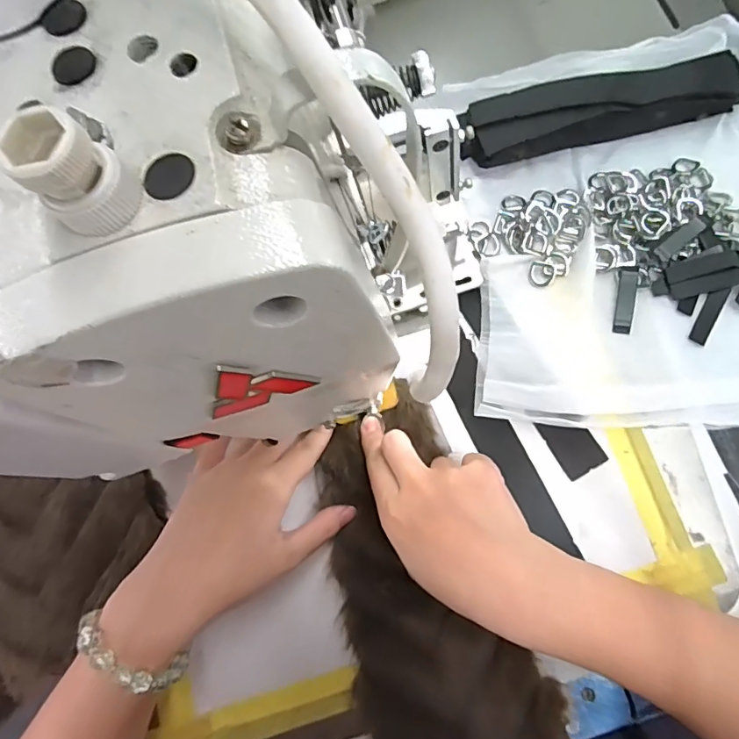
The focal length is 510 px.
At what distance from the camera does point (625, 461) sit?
12.95 inches

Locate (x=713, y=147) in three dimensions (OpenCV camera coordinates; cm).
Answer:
(27.1, -17.4, 36.9)

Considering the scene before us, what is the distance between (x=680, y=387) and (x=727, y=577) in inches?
4.86

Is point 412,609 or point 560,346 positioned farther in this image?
point 560,346

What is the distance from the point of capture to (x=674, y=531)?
313 millimetres

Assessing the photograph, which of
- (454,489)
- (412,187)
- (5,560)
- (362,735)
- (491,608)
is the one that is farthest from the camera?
(5,560)

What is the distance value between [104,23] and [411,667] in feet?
1.100

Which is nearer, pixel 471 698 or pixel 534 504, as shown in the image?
pixel 471 698

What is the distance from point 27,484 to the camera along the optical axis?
0.372 metres

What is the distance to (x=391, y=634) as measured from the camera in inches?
12.39

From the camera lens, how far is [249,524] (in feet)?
0.968

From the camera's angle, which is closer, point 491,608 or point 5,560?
point 491,608

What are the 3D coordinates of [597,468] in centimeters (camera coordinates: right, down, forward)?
(15.7, 6.7, 33.1)

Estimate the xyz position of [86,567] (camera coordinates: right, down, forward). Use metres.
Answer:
(-0.180, 0.127, 0.349)

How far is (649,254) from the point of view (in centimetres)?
35.5

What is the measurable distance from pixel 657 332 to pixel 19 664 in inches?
18.82

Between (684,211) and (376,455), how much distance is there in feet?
0.939

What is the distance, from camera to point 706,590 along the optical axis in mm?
300

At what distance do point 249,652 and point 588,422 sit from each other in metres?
0.272

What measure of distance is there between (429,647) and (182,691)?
0.164 meters

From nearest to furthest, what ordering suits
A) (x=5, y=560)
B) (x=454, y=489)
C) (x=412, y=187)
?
(x=412, y=187)
(x=454, y=489)
(x=5, y=560)

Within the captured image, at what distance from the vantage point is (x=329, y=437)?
1.165 ft

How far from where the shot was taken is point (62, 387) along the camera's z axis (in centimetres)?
14.1
